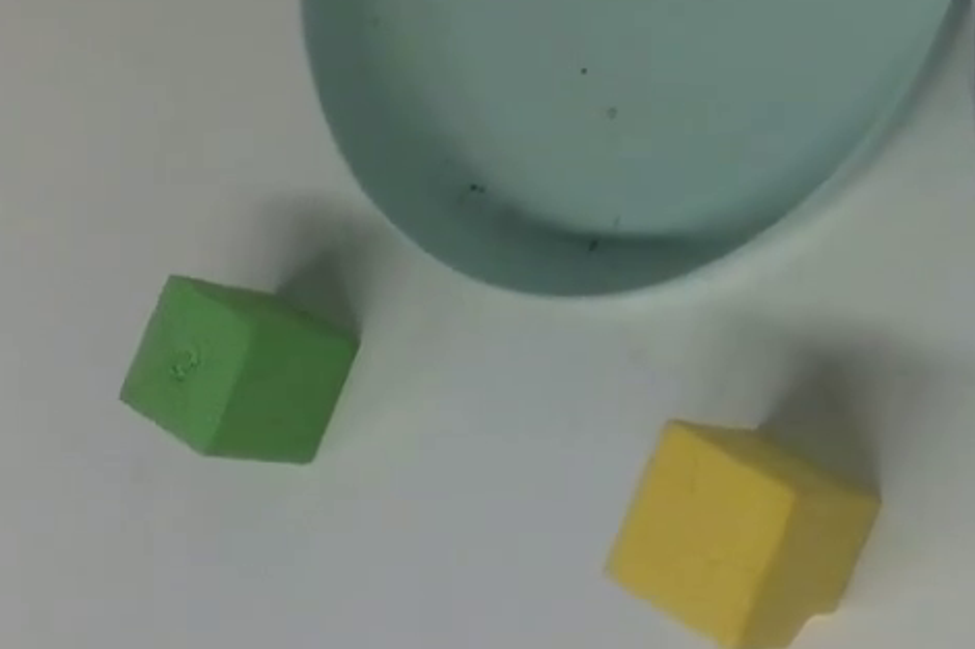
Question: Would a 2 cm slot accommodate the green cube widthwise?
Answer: No

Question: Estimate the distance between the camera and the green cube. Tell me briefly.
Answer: 45 cm from the camera.

